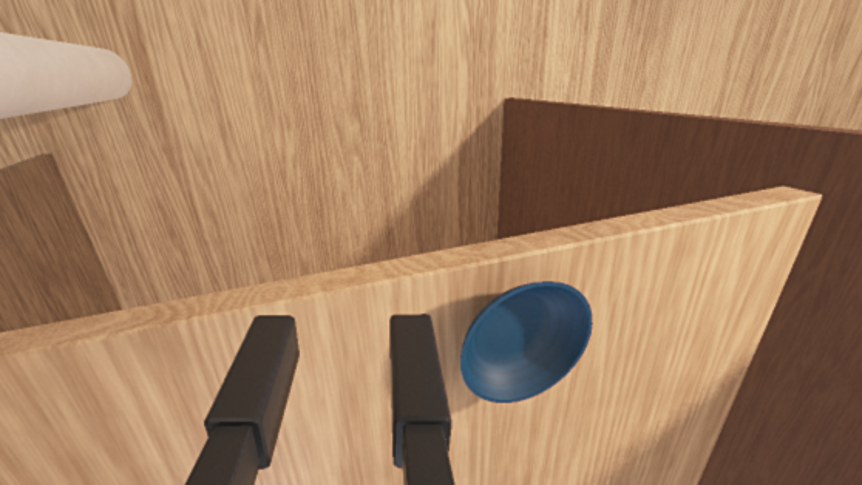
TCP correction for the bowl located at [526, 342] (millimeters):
right by 113 / down by 115
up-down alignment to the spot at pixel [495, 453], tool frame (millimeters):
down by 229
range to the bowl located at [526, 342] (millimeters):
289
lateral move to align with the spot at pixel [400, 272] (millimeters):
right by 22
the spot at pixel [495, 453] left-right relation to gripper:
right
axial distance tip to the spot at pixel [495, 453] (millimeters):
146
